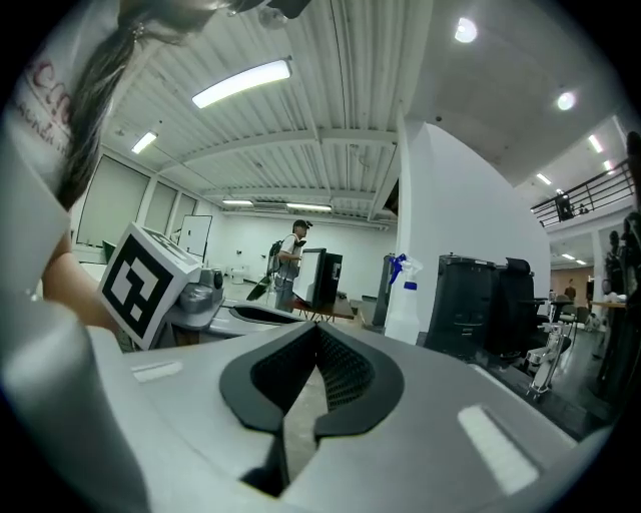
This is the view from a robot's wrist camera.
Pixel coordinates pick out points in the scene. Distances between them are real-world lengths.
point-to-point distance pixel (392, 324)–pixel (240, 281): 197.1 inches.
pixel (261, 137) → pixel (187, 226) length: 104.3 inches.
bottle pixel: (407, 299)
